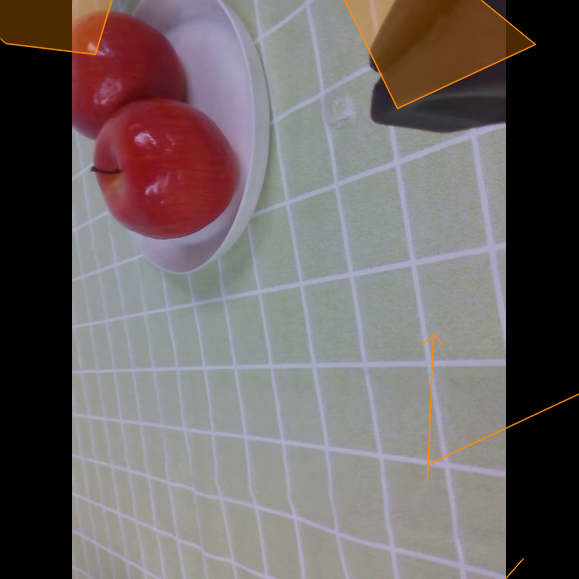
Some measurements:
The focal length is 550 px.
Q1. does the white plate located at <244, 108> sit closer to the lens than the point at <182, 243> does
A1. Yep

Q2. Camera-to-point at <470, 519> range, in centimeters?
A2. Its depth is about 25.5 centimetres.

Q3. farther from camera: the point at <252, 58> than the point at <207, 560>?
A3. Nope

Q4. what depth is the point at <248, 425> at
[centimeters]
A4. 37.6 centimetres.

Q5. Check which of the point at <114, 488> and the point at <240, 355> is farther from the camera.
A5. the point at <114, 488>

